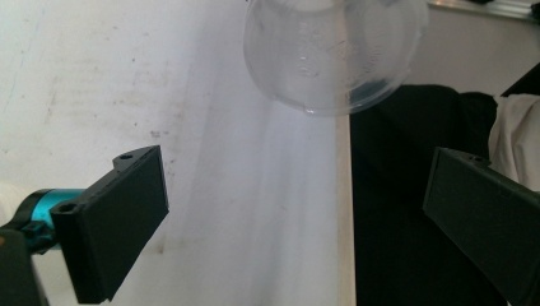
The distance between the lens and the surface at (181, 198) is 23 centimeters.
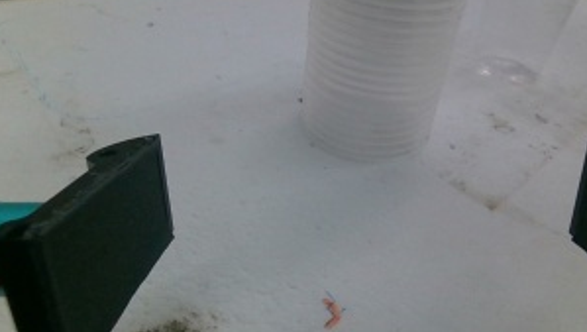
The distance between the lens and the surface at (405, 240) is 17 centimeters.
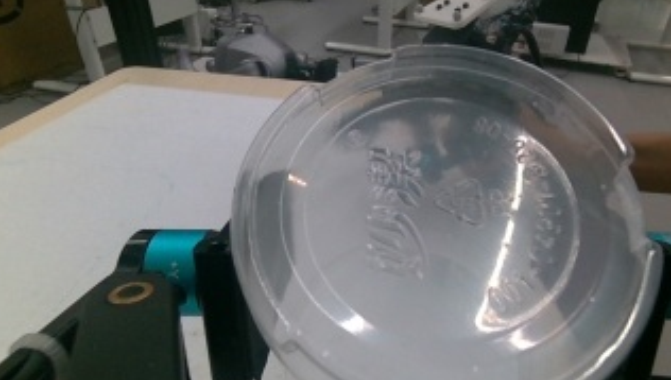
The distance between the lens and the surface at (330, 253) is 8 centimeters.
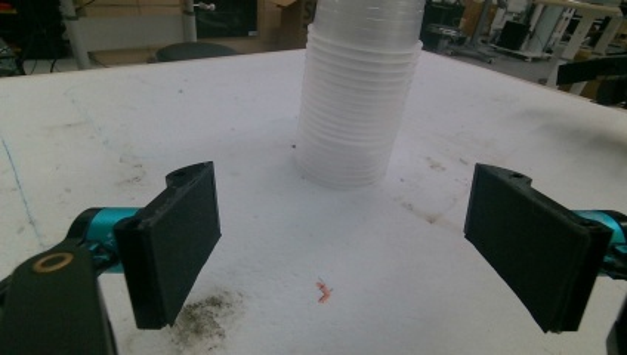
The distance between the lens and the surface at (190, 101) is 31 centimeters.
